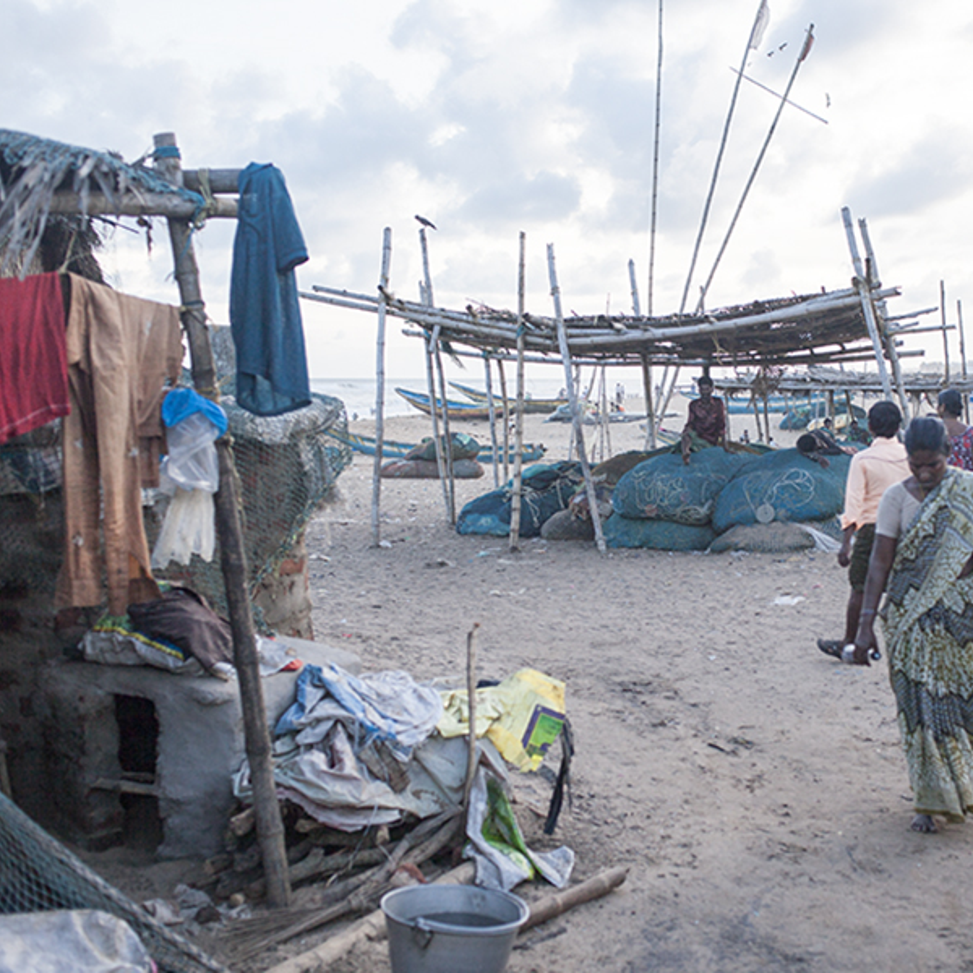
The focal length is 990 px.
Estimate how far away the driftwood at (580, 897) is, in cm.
325.8
